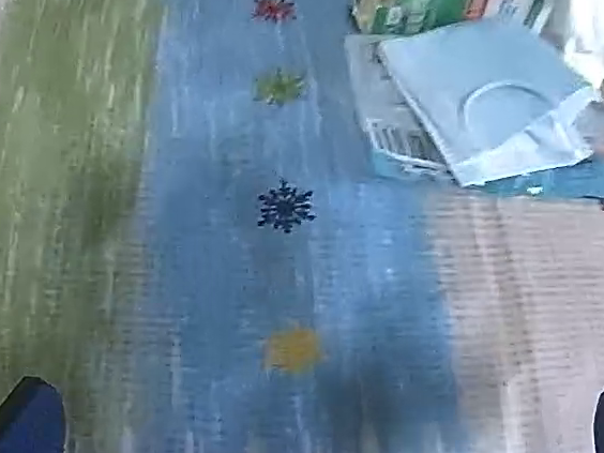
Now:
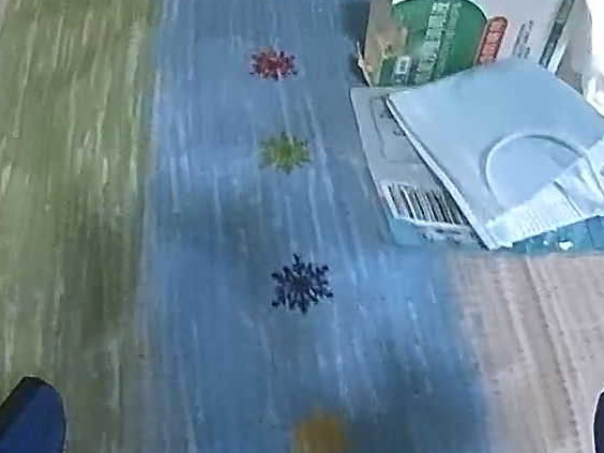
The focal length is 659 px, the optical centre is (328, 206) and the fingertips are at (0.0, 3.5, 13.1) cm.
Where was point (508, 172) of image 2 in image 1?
[484, 119]
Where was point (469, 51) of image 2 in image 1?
[458, 7]
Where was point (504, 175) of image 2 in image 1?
[480, 121]
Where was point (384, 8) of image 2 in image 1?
out of view
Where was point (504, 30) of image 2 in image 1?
out of view
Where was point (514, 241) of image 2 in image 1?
[486, 181]
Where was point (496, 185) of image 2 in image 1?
[472, 130]
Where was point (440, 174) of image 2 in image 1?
[422, 116]
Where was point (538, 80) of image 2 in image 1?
[519, 38]
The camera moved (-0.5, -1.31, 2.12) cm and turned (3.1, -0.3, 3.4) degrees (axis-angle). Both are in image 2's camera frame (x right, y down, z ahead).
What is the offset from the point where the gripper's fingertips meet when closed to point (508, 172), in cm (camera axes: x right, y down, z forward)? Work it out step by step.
Same point in image 1: (484, 119)
Lens distortion: small
Without the rotation = (484, 119) rotated by (-3.1, 0.3, -3.4) degrees = (482, 146)
Parallax in x = 482 - 508 = -26 px
Pixels from centre = 482 - 328 = 154 px
Depth = (focal length × move right - pixels from centre × move ahead) / parallax = (659 × (-0.5) - 154 × 2.12) / (-26) = (-329.5 - 326.48) / (-26) = -655.98 / (-26) = 25.2 cm
Right of the camera = (x - centre x) × depth / focal length = (508 - 328) × 25.2 / 659 = 6.9 cm
Down from the camera = (y - centre y) × depth / focal length = (172 - 206) × 25.2 / 659 = -1.3 cm
From the fingertips = (right, down, depth) - fingertips = (6.9, -1.3, 25.2) - (0.0, 3.5, 13.1) = (6.9, -4.8, 12.1) cm
Between the fingers? no
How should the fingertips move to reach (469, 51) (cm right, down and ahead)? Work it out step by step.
Same point in image 1: (458, 7)
Lens distortion: small
Without the rotation = (458, 7) rotated by (-3.1, 0.3, -3.4) degrees = (449, 38)
Parallax in x = 449 - 469 = -20 px
Pixels from centre = 449 - 328 = 121 px
Depth = (focal length × move right - pixels from centre × move ahead) / parallax = (659 × (-0.5) - 121 × 2.12) / (-20) = (-329.5 - 256.52) / (-20) = -586.02 / (-20) = 29.3 cm
Right of the camera ≈ 6.5 cm
Down from the camera ≈ -7.1 cm
From the fingertips = (right, down, depth) - fingertips = (6.5, -7.1, 29.3) - (0.0, 3.5, 13.1) = (6.5, -10.6, 16.2) cm
Between the fingers? no
